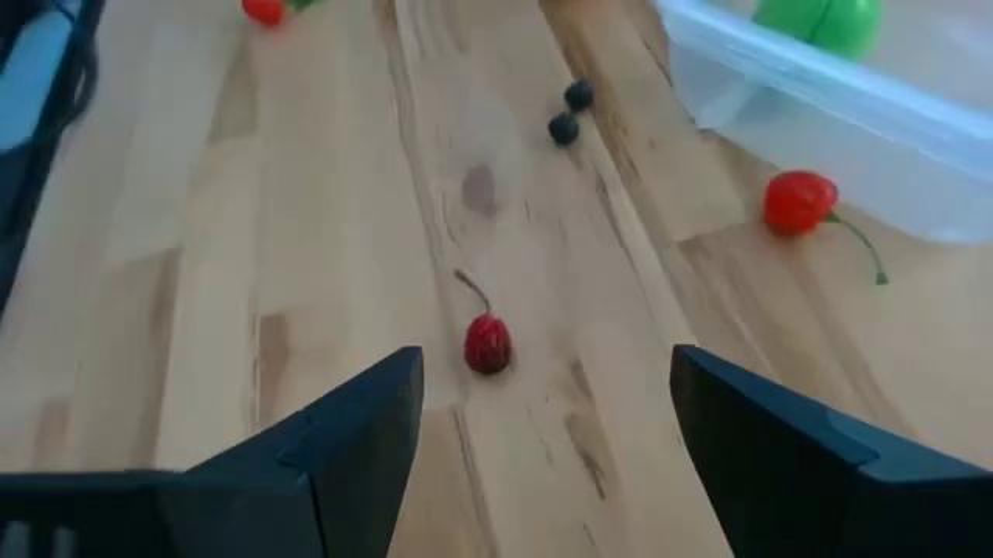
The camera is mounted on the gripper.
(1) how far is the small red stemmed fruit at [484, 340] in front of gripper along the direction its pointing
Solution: 7.9 cm
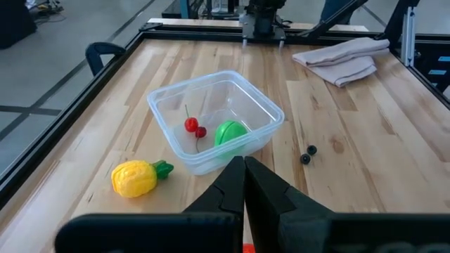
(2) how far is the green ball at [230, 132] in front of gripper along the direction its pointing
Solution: 21.9 cm
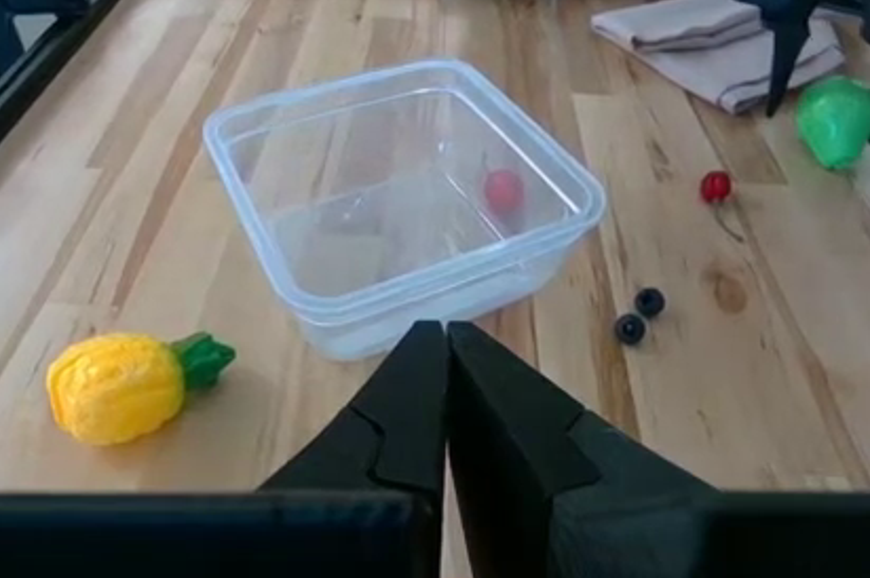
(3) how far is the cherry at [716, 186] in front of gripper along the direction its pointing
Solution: 31.6 cm
